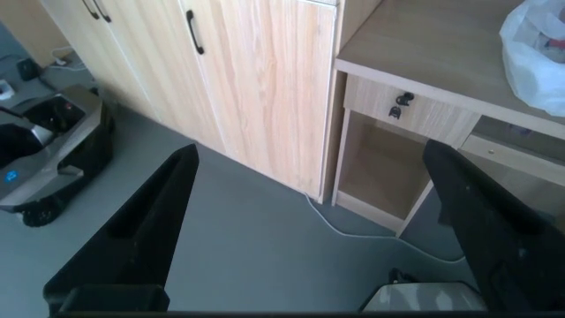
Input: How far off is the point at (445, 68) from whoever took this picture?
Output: 60.8 centimeters
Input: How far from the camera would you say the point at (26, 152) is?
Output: 117.8 centimeters
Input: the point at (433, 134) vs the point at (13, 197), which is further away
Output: the point at (13, 197)
